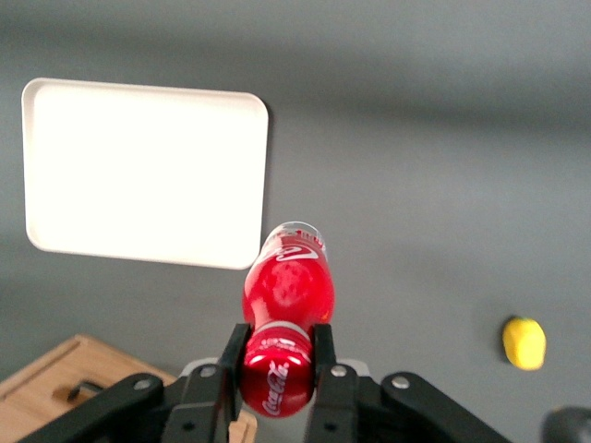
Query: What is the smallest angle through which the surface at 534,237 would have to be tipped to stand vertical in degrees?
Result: approx. 90°
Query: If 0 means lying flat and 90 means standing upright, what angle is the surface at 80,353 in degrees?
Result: approx. 79°
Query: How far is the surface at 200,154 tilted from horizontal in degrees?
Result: approx. 1°
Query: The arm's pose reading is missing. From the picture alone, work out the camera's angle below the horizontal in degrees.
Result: approx. 82°
